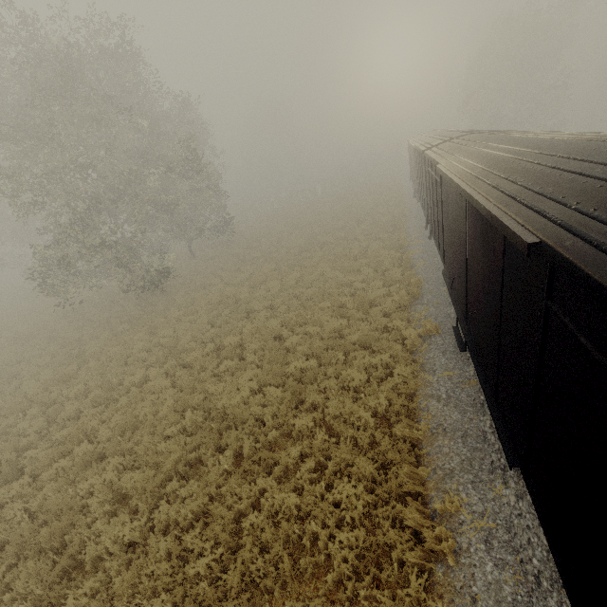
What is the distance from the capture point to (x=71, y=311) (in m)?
23.0

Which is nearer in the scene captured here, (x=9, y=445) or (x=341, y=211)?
(x=9, y=445)

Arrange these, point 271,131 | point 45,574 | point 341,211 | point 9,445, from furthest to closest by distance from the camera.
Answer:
point 271,131 → point 341,211 → point 9,445 → point 45,574

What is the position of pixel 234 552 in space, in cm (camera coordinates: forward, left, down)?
(622, 141, 510)

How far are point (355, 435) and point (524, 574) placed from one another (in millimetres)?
3716

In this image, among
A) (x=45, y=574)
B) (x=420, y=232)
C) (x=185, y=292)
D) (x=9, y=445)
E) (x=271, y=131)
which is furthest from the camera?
(x=271, y=131)

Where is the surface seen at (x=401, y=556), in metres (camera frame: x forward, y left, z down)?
(5.35, -1.73, 4.46)

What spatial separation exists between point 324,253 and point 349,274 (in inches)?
212

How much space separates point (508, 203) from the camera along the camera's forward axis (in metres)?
4.20

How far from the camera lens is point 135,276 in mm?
19391

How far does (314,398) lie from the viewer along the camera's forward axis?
9.02 meters

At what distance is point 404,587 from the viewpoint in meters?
5.11

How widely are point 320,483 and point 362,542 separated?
4.26ft

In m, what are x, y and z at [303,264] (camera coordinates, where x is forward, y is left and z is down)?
(20.17, 0.03, -2.62)

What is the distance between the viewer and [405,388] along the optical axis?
853 cm

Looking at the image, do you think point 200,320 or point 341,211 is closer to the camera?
point 200,320

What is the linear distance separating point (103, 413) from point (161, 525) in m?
5.88

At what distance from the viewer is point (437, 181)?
35.2 feet

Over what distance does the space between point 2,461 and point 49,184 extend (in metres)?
13.8

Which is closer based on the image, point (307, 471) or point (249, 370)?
point (307, 471)

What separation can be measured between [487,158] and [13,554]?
14.4m

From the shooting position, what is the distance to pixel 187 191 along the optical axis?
2409 centimetres
